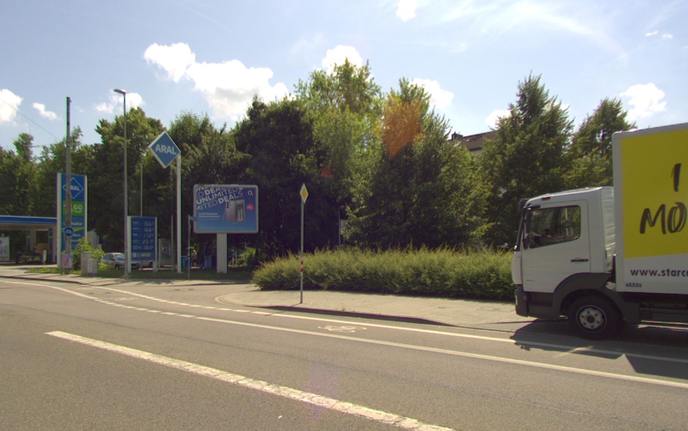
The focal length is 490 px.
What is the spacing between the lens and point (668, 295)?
28.7 ft

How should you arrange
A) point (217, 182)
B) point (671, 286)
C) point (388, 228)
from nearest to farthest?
point (671, 286)
point (388, 228)
point (217, 182)

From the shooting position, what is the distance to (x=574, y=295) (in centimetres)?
935

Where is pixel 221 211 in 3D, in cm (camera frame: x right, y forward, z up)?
(-736, 2916, 25)

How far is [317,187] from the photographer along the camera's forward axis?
31.1 metres

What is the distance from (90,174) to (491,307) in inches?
1785

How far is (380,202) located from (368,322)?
10.9 metres

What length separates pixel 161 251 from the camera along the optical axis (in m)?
34.7

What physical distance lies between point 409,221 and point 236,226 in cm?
1098

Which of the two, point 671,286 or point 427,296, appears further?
point 427,296

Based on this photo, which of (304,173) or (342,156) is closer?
(304,173)

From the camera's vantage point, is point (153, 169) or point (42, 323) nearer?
point (42, 323)

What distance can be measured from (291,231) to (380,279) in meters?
16.5

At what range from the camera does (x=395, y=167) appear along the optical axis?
21266mm

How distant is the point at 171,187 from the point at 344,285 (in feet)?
73.4

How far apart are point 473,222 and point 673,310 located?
1318 cm

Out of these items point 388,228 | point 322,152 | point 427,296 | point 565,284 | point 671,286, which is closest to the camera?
point 671,286

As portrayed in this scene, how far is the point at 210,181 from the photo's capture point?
30.0 m

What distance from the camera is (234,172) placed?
3118 cm

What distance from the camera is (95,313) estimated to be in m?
11.3

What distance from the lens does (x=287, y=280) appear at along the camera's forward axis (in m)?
18.5

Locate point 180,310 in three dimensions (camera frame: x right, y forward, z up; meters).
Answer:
(-4.39, 12.81, -2.47)

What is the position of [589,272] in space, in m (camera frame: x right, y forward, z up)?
(4.18, 8.80, -0.95)
